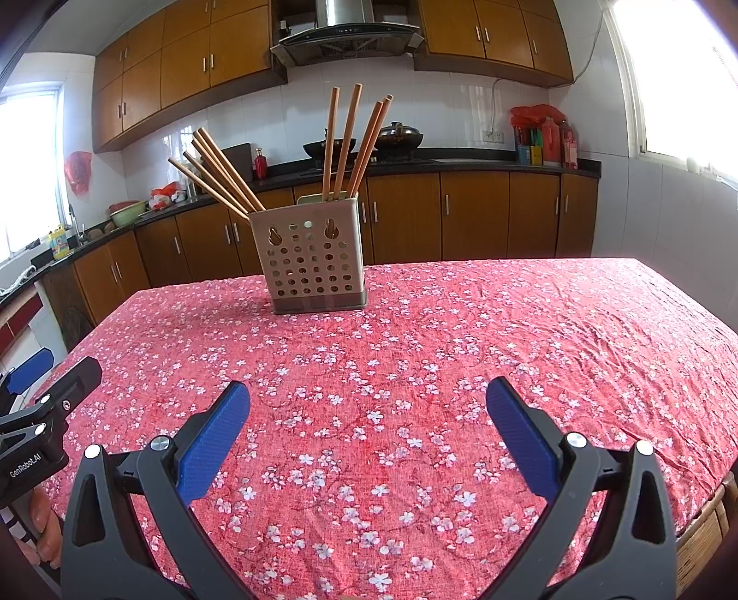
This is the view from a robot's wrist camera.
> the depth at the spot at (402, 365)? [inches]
10.5 in
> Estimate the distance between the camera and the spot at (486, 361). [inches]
10.1 in
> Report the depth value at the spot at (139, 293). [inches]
20.3 in
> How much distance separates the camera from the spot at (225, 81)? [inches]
45.8 in
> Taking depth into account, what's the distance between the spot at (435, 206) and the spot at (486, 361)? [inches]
51.3 in
